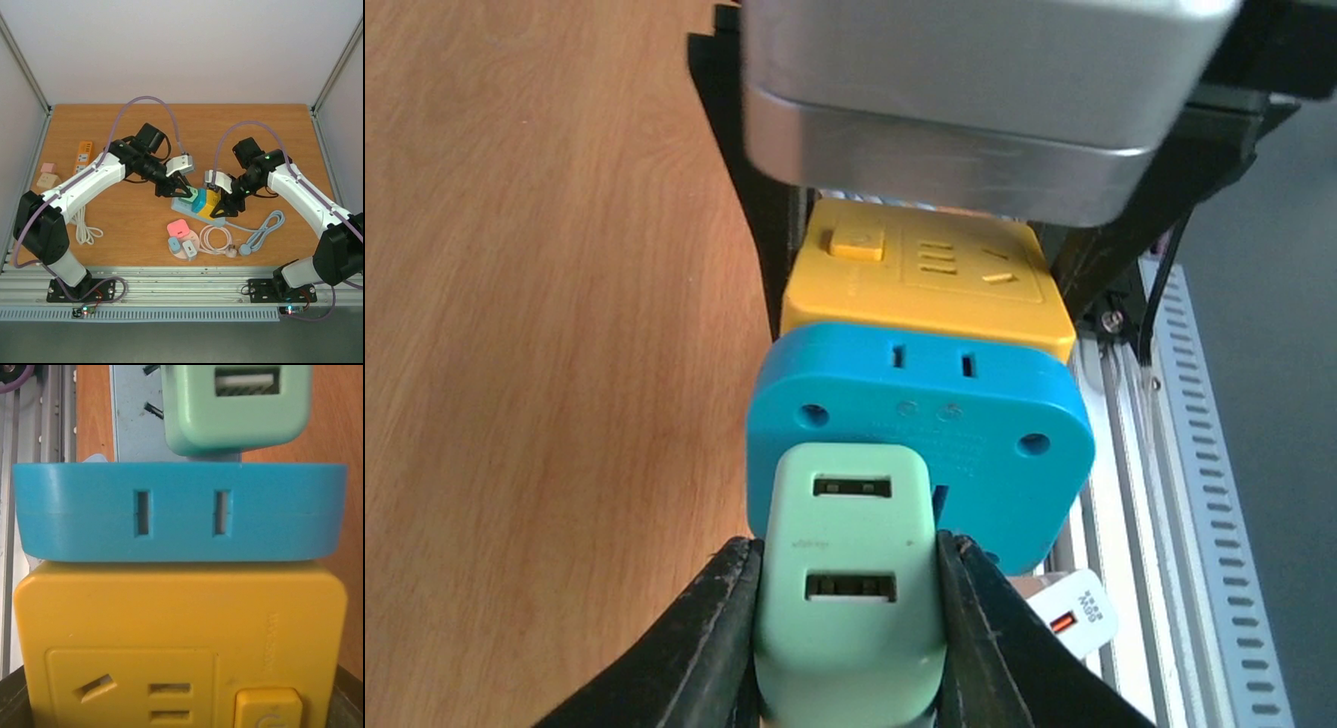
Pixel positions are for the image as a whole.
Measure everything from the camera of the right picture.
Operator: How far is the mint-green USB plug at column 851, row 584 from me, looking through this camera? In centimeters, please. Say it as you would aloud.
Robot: eight centimetres
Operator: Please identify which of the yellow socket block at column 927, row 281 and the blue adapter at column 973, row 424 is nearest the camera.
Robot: the blue adapter
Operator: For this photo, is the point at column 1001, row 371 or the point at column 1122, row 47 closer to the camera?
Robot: the point at column 1122, row 47
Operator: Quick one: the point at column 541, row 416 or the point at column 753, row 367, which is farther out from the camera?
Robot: the point at column 753, row 367
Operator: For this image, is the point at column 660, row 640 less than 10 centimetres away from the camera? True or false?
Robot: true
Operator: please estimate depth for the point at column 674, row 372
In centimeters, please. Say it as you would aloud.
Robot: thirty centimetres
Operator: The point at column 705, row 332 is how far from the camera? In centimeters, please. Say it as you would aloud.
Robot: thirty-two centimetres
